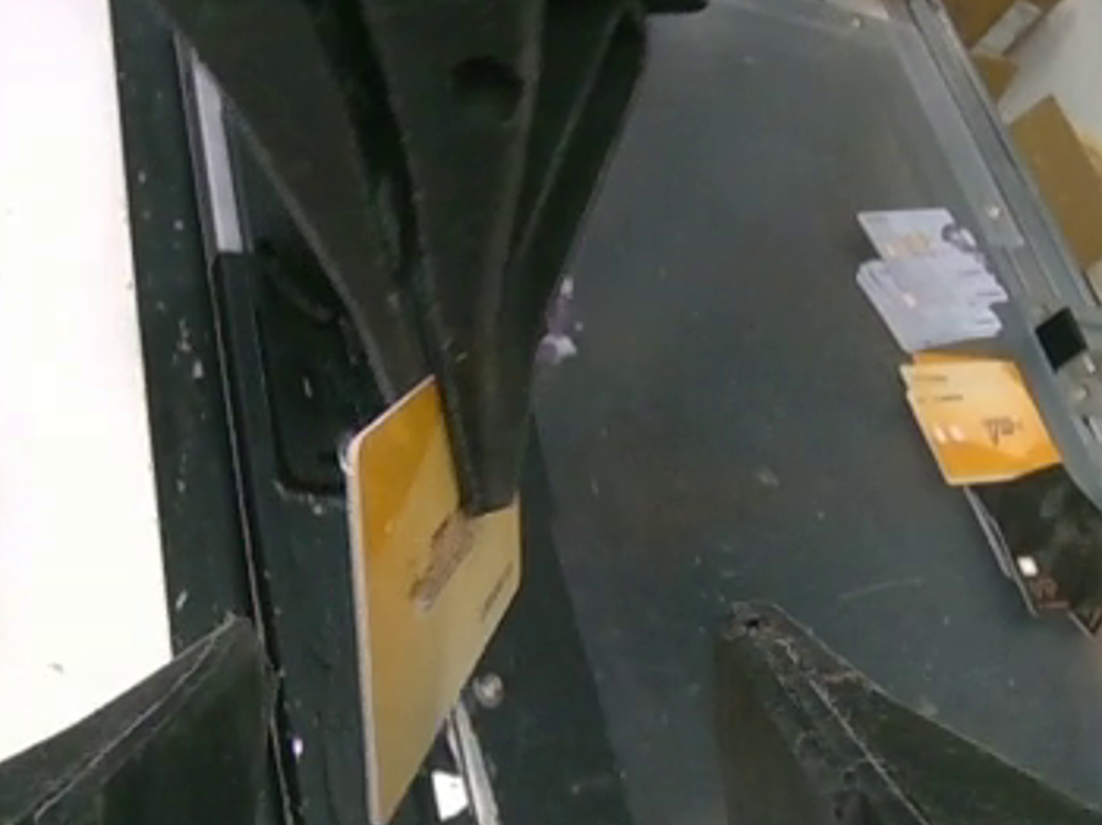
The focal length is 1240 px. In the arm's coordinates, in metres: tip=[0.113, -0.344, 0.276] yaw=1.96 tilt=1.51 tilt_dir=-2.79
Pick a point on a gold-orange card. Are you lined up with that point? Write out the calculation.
Gold-orange card: at (432, 565)
Where the gripper would land if it went straight down: (406, 724)
Error right in the picture ≈ 0.001 m
Error up in the picture ≈ 0.023 m
Picture right, in the arm's axes = (cos(yaw), sin(yaw)) = (cos(1.96), sin(1.96)) = (-0.379, 0.925)
Picture up, in the arm's axes = (-sin(yaw), cos(yaw)) = (-0.925, -0.379)
Move = error right · picture right + error up · picture up = 0.001 · (-0.379, 0.925) + 0.023 · (-0.925, -0.379) = (-0.022, -0.008) m
Goal = tip + move = (0.113, -0.344) + (-0.022, -0.008) = (0.091, -0.352) m
Distance to move = √((-0.022)² + (-0.008)²) = 0.023 m
Lined up (within 0.02 m)? 0.023 ≥ 0.02, so no
